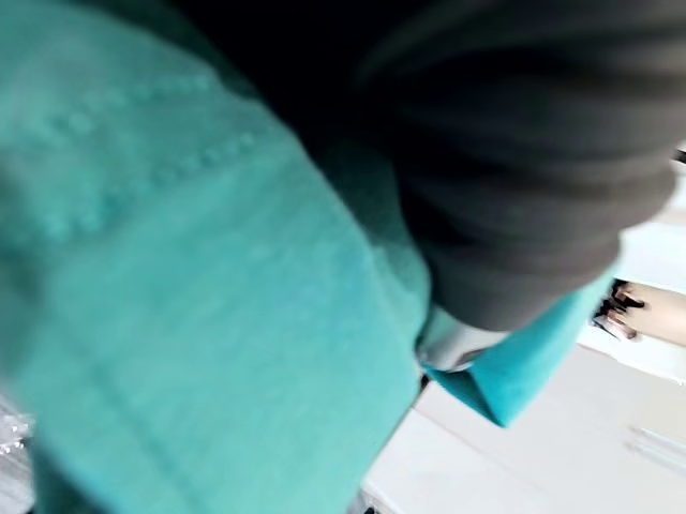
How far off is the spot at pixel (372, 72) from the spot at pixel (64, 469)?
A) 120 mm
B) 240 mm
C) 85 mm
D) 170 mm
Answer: C
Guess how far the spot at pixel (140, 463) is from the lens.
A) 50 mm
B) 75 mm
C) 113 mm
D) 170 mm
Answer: A
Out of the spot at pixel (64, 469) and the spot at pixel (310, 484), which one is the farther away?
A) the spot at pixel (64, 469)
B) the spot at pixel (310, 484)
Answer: B
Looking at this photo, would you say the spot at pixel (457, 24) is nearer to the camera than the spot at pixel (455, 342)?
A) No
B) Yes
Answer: B
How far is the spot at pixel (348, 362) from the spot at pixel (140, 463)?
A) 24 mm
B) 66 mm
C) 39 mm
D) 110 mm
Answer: C
